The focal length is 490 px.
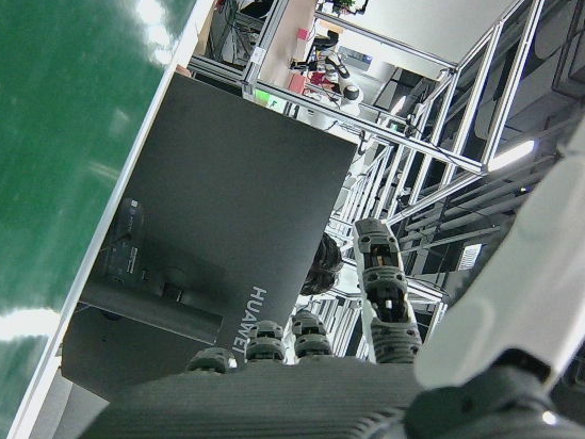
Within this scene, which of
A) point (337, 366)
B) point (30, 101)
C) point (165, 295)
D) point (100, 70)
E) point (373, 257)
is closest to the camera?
point (337, 366)

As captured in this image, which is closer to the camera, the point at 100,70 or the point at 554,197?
the point at 554,197

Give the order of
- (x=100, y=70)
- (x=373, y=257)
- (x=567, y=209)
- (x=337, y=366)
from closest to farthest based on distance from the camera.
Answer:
(x=567, y=209), (x=337, y=366), (x=100, y=70), (x=373, y=257)

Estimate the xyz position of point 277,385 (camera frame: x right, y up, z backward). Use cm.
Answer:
(-0.3, -3.0, -8.9)

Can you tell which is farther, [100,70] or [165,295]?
[165,295]

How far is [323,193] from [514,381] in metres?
0.53

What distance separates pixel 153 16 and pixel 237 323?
50.4 cm

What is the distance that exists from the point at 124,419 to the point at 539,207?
0.07 meters

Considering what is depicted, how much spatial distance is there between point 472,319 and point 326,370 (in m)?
0.03

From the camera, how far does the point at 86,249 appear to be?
23.9 cm

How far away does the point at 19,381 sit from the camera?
0.708ft

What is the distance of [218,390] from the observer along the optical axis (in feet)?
0.29

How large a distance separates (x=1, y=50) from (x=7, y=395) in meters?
0.15

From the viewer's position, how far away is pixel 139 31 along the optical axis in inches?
8.05

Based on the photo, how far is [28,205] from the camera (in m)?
0.17

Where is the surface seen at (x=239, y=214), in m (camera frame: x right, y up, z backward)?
(-0.067, 0.006, -0.620)

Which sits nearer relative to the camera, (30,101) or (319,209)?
(30,101)

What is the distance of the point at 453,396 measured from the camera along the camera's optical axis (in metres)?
0.07

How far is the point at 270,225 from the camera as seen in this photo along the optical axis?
0.61 meters

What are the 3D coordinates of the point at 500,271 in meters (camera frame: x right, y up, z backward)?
(0.031, -0.008, -0.074)

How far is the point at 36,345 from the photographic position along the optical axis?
22.0 centimetres

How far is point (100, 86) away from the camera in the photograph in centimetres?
18.9
